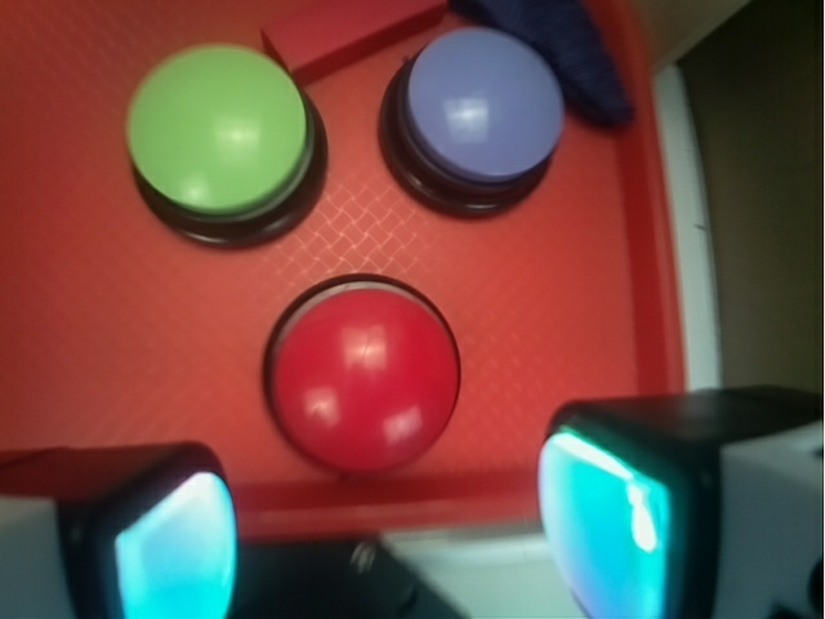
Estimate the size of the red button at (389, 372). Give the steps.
Physical size ~ 7.5 cm
Edges: (270, 386), (458, 365)
Apparent size = sqrt((458 - 270)**2 + (386 - 365)**2) = 189 px
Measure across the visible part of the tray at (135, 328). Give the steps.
Physical size ~ 21.6 cm
Edges: (341, 71), (341, 534)
Apparent size = 534 - 71 = 463 px
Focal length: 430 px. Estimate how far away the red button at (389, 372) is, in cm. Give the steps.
Distance from the camera = focal length * physical size / apparent size = 430 * 7.5 / 189 = 17.1 cm
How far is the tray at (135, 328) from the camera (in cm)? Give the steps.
Distance from the camera = focal length * physical size / apparent size = 430 * 21.6 / 463 = 20.1 cm
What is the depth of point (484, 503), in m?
0.18
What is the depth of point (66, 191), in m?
0.19
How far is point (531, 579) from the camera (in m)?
0.20
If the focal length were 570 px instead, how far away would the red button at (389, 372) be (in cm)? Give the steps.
Distance from the camera = focal length * physical size / apparent size = 570 * 7.5 / 189 = 22.6 cm
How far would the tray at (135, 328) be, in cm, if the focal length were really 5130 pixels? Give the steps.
Distance from the camera = focal length * physical size / apparent size = 5130 * 21.6 / 463 = 239.3 cm
